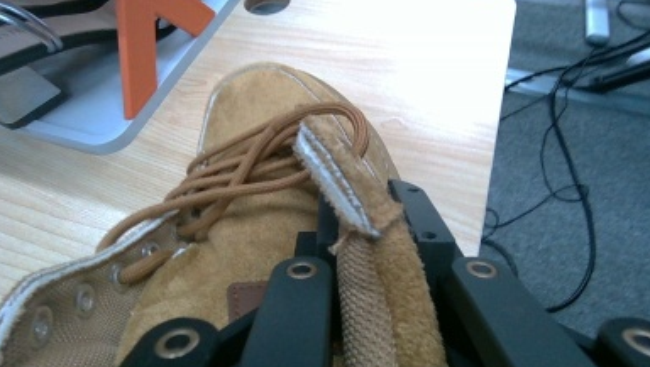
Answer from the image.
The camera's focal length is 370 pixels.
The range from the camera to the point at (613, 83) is 41.7 inches.
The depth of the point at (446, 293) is 2.9 inches.
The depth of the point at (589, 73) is 45.2 inches.
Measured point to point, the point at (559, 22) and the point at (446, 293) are 63.3 inches apart.
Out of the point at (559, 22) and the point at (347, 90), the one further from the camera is the point at (559, 22).
